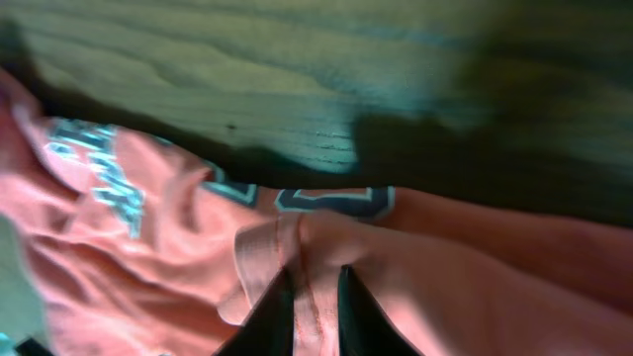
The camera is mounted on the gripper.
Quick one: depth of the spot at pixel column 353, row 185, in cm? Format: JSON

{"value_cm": 12.6}

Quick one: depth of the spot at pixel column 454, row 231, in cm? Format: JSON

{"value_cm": 10.6}

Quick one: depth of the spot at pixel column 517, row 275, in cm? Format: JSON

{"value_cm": 9.8}

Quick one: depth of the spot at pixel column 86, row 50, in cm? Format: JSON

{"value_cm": 17.5}

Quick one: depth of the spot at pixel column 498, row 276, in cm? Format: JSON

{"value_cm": 9.9}

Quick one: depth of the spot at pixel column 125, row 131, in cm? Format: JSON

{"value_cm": 16.1}

